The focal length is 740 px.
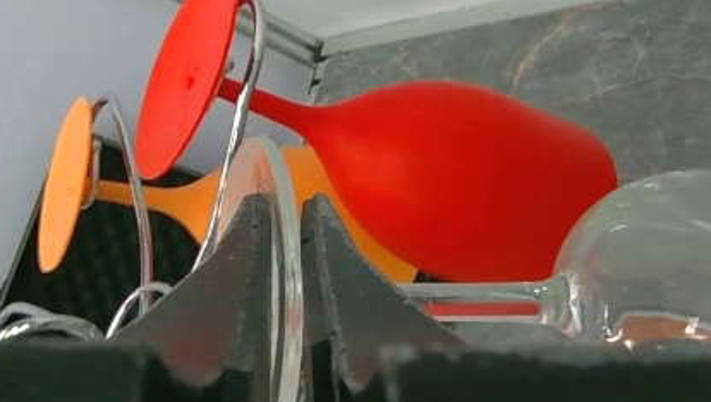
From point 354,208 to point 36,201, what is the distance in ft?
1.728

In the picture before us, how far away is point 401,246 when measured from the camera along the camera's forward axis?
290 mm

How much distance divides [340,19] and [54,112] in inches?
12.57

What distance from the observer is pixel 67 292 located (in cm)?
66.7

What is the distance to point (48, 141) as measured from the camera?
2.337 feet

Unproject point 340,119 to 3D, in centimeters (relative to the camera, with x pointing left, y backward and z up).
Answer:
(0.6, -26.9, 3.0)

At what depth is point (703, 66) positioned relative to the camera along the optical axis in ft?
1.590

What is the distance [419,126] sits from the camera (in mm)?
269

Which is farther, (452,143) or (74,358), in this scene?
(452,143)

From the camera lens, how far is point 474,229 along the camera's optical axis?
27.9 centimetres

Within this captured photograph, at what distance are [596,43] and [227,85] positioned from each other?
0.397 metres

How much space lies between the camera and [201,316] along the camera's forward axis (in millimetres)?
85

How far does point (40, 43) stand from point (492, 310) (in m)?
0.574

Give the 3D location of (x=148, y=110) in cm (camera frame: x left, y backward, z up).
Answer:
(7.5, -26.4, 3.3)

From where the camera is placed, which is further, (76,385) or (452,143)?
(452,143)

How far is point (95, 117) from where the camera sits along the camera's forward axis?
0.984 ft

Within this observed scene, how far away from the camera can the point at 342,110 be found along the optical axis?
0.888 feet

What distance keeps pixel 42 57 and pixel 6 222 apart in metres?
0.164

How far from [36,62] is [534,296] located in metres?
0.578

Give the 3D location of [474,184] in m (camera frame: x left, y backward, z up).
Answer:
(-0.042, -0.272, 0.007)
